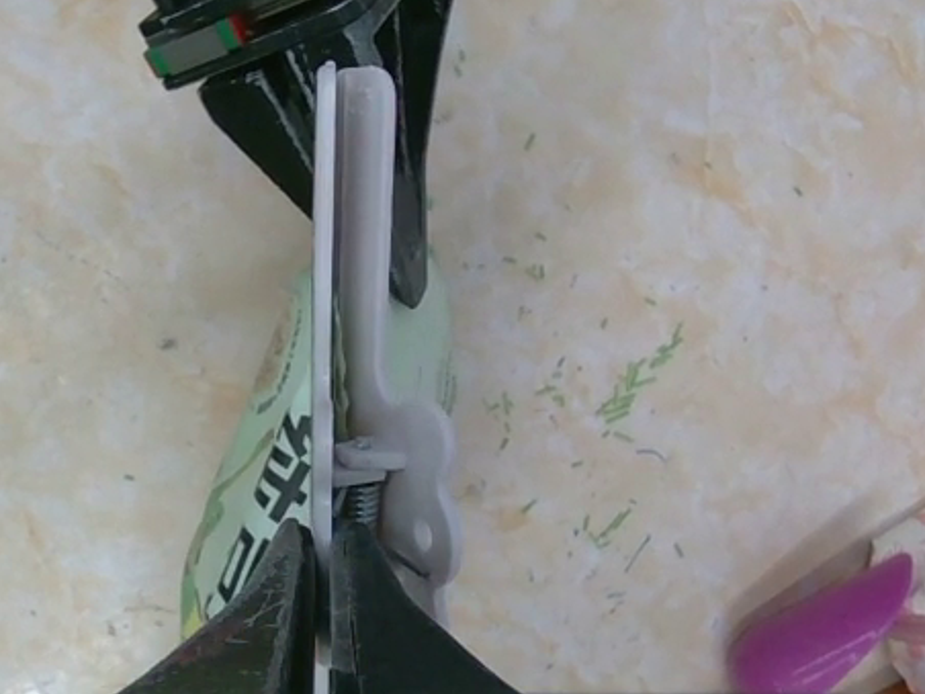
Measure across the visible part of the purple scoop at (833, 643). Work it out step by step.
Physical span: about 4.2 cm
Endpoints: (810, 598), (848, 673)
Apparent span = sqrt((848 - 810)^2 + (673 - 598)^2) = 84 px
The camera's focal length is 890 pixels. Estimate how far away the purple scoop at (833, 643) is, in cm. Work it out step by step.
Distance = focal length * physical span / apparent span = 890 * 4.2 / 84 = 44.5 cm
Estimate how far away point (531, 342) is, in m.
0.457
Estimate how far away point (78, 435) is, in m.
0.422
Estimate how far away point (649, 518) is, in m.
0.484
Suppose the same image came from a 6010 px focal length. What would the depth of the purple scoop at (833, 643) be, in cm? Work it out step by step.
Distance = focal length * physical span / apparent span = 6010 * 4.2 / 84 = 300.5 cm
